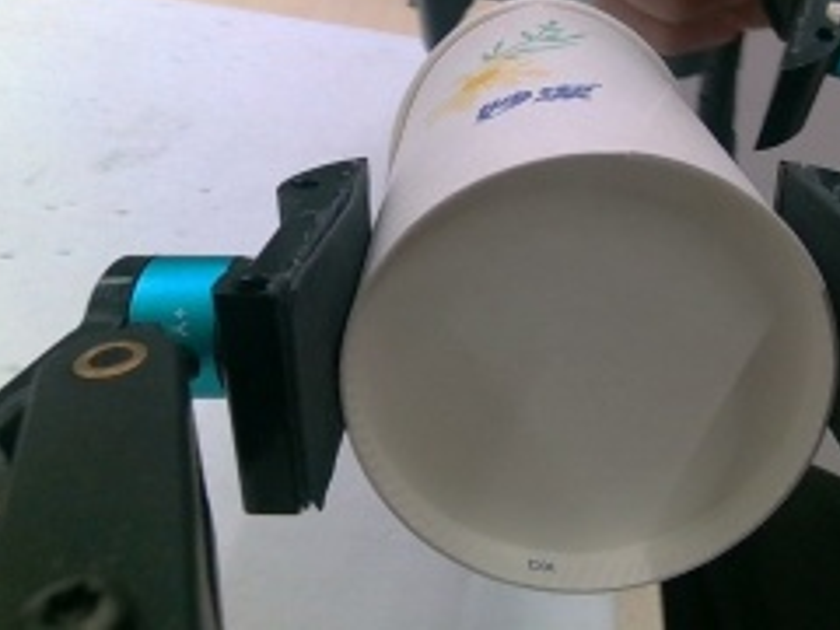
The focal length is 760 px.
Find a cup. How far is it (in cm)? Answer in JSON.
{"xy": [589, 362], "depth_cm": 8.0}
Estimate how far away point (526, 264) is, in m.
0.077
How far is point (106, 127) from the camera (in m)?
0.345
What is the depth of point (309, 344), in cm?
7.6
